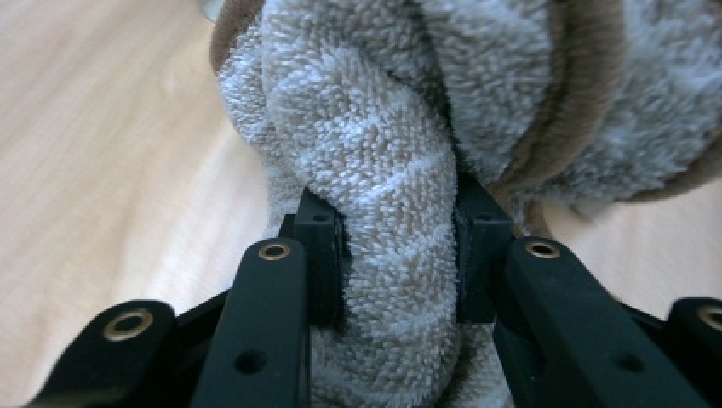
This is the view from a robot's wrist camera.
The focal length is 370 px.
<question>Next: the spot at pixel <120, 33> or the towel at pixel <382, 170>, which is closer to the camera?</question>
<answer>The towel at pixel <382, 170></answer>
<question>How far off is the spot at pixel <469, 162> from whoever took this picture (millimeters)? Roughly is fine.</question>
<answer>~95 mm</answer>
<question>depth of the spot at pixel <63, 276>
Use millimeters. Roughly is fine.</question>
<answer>~130 mm</answer>
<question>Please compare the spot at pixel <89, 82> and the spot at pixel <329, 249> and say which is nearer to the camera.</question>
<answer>The spot at pixel <329, 249></answer>
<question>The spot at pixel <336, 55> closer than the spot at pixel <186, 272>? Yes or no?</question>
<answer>Yes</answer>
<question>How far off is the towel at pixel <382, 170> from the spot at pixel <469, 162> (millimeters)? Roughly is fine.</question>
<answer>~28 mm</answer>
